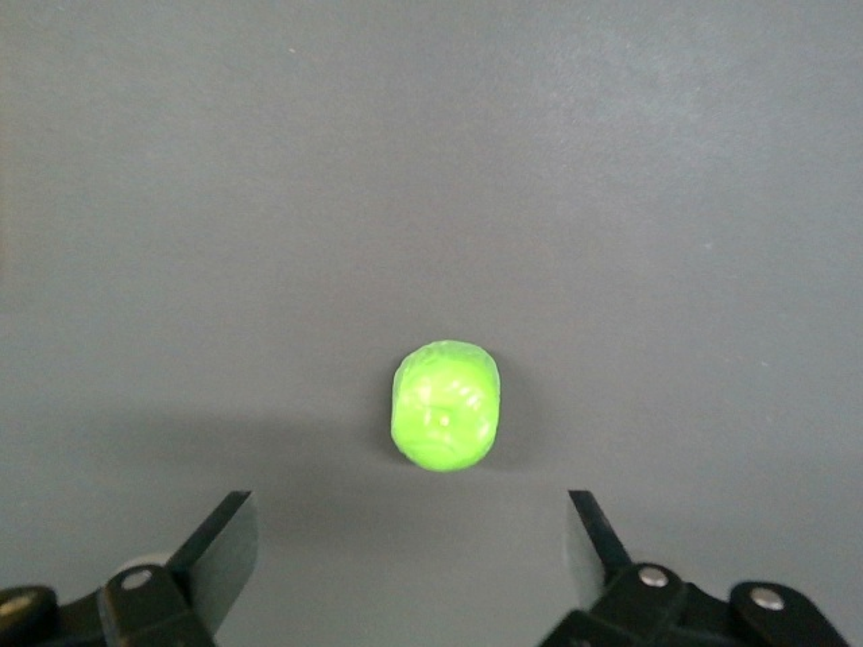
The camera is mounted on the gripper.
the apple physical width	6 cm
